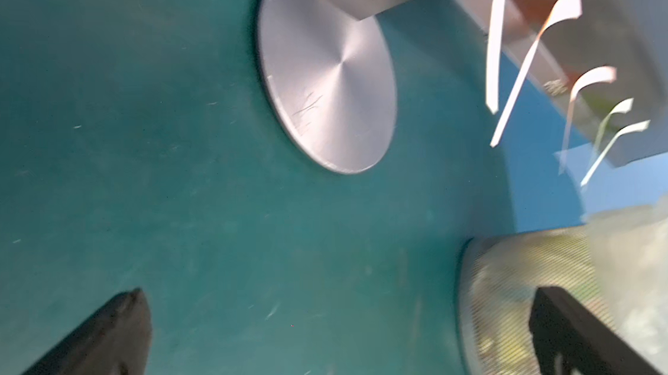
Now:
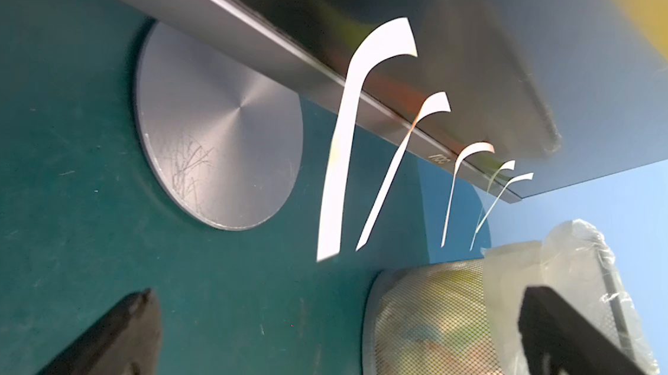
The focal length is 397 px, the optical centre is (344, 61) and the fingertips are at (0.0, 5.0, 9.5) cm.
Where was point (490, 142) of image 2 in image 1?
[612, 69]
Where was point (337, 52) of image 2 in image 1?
out of view
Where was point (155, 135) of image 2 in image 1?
[276, 78]
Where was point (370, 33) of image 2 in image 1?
out of view
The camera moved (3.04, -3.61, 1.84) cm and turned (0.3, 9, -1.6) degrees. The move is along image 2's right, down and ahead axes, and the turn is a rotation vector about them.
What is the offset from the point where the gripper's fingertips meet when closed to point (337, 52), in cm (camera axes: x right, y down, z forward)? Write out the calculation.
In image 1: out of view, so can't triangulate
Depth ≈ 13.1 cm
Right of the camera = (x - centre x) × depth / focal length = (337 - 344) × 13.1 / 397 = -0.2 cm
Down from the camera = (y - centre y) × depth / focal length = (52 - 61) × 13.1 / 397 = -0.3 cm
Offset = (right, down, depth) - fingertips = (-0.2, -0.3, 13.1) - (0.0, 5.0, 9.5) = (-0.2, -5.3, 3.6) cm
Between the fingers? no
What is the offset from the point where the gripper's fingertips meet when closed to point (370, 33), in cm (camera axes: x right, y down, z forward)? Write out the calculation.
In image 1: out of view, so can't triangulate
Depth ≈ 12.4 cm
Right of the camera = (x - centre x) × depth / focal length = (370 - 344) × 12.4 / 397 = 0.8 cm
Down from the camera = (y - centre y) × depth / focal length = (33 - 61) × 12.4 / 397 = -0.9 cm
Offset = (right, down, depth) - fingertips = (0.8, -0.9, 12.4) - (0.0, 5.0, 9.5) = (0.8, -5.9, 2.9) cm
Between the fingers? no
